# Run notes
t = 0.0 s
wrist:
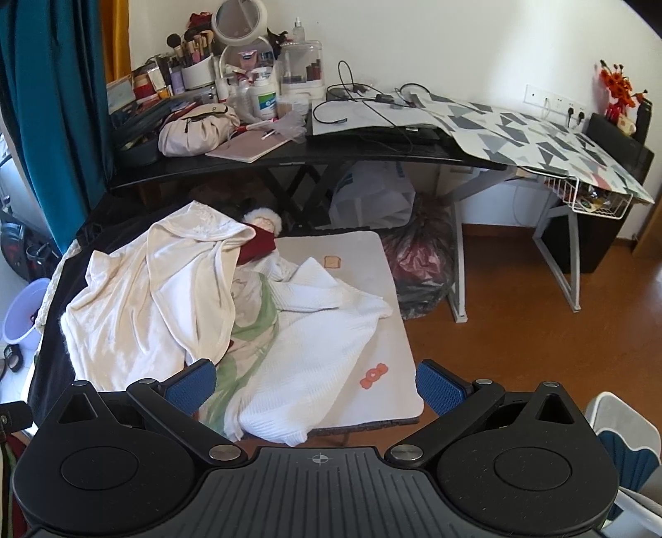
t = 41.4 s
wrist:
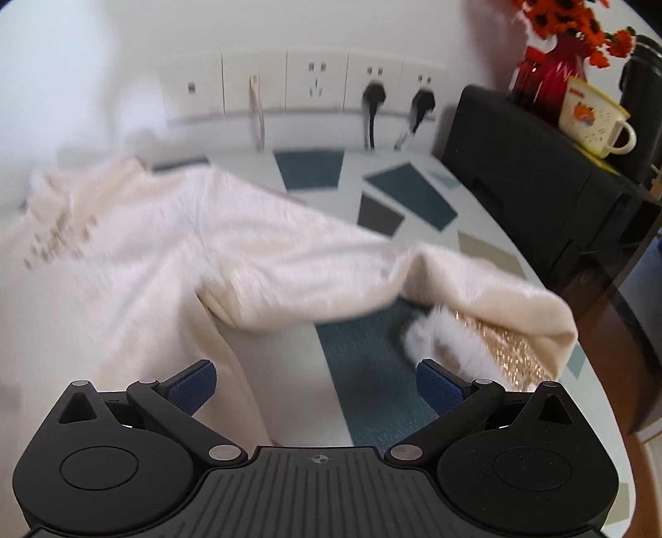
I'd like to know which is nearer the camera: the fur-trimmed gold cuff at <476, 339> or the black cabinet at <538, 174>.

The fur-trimmed gold cuff is the nearer one.

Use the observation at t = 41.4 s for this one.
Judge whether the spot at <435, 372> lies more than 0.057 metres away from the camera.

yes

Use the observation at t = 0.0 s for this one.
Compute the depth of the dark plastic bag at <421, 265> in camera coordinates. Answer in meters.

I'd estimate 1.124 metres.

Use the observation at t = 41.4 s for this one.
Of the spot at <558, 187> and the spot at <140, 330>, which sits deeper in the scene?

My answer is the spot at <558, 187>.

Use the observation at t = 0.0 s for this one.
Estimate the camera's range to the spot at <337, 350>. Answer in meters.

Estimated at 0.589 metres.

